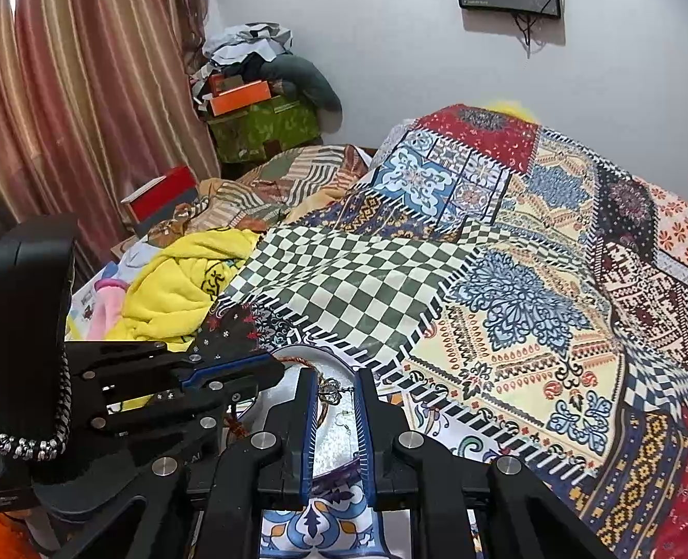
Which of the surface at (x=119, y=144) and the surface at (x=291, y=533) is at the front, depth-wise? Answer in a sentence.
Out of the surface at (x=119, y=144) and the surface at (x=291, y=533), closest to the camera is the surface at (x=291, y=533).

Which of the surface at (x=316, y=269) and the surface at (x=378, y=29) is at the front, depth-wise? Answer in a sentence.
Out of the surface at (x=316, y=269) and the surface at (x=378, y=29), closest to the camera is the surface at (x=316, y=269).

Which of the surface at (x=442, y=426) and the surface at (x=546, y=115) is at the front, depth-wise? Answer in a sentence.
Out of the surface at (x=442, y=426) and the surface at (x=546, y=115), closest to the camera is the surface at (x=442, y=426).

